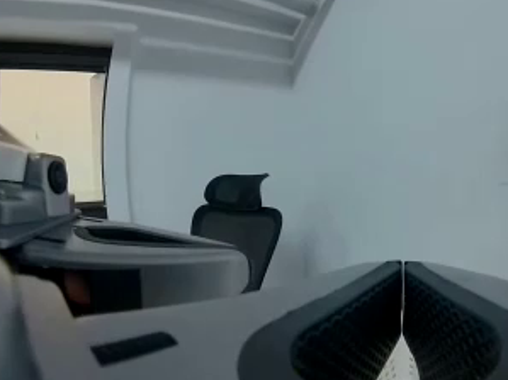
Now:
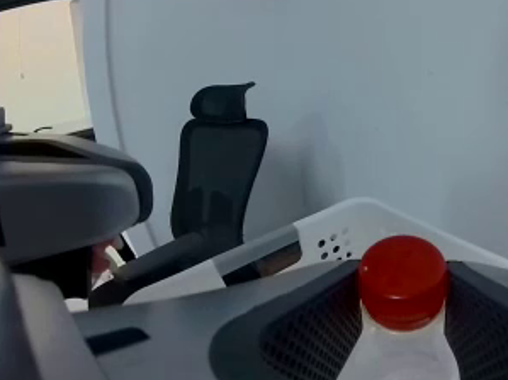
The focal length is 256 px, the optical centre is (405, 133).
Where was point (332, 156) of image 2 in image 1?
[336, 243]
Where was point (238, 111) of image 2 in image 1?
[253, 199]
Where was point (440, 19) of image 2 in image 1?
[432, 118]
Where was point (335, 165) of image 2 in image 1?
[340, 251]
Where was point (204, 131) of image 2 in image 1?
[217, 216]
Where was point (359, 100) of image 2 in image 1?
[363, 189]
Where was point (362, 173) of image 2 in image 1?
[368, 258]
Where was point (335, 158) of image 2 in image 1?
[340, 244]
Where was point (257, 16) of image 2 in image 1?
[266, 111]
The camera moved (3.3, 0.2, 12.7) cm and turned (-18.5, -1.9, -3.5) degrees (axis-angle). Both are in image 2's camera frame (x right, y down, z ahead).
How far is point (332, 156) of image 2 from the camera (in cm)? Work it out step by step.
Same point in image 1: (336, 243)
Lens distortion: too large to triangulate
Depth ≈ 125.2 cm
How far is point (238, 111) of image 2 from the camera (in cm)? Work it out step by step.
Same point in image 1: (253, 199)
Lens distortion: too large to triangulate
Depth ≈ 83.3 cm
